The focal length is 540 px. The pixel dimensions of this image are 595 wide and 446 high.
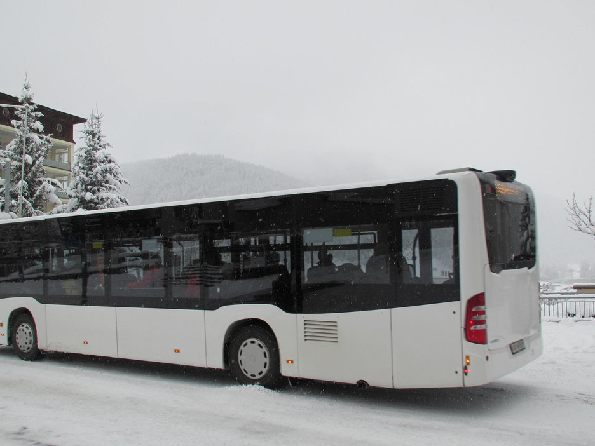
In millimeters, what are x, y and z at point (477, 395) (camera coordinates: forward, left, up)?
(7411, -2479, -2383)

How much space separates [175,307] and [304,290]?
246cm

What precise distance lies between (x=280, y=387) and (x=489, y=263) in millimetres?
3546

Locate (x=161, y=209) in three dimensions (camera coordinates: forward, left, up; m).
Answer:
(8.83, 2.23, 0.22)

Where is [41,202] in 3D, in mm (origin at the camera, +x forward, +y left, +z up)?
(34639, 16562, 1291)

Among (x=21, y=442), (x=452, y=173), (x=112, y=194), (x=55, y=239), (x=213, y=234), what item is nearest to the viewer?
(x=21, y=442)

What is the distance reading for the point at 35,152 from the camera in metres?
34.6

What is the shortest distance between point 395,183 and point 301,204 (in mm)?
1395

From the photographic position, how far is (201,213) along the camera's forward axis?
840 centimetres

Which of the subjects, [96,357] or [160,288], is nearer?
[160,288]

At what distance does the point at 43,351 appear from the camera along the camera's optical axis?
10879 mm

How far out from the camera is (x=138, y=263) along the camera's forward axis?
9067 mm

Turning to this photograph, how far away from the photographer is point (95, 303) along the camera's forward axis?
31.7 ft

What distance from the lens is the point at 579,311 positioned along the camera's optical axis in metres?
16.4

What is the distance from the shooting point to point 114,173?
33288mm

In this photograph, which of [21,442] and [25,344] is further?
[25,344]

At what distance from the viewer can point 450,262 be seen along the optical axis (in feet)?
20.5

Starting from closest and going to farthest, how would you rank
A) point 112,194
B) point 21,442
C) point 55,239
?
1. point 21,442
2. point 55,239
3. point 112,194

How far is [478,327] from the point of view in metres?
6.08

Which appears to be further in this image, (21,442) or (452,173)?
(452,173)

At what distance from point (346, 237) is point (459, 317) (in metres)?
1.75

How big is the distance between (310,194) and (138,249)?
3.38 metres

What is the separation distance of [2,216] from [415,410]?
978 centimetres
